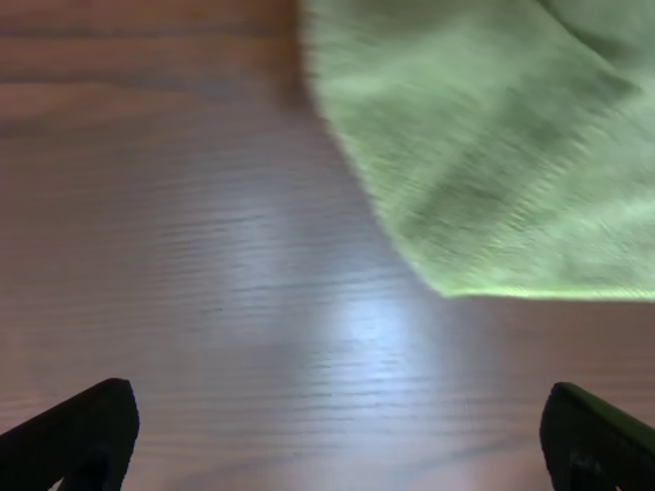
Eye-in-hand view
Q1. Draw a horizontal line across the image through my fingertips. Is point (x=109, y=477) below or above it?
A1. below

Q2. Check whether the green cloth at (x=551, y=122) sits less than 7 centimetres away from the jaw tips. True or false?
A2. false

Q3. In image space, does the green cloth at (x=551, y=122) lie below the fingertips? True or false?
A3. false

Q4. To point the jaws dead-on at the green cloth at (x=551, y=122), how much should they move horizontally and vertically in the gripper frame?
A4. right 7.7 centimetres and up 4.3 centimetres

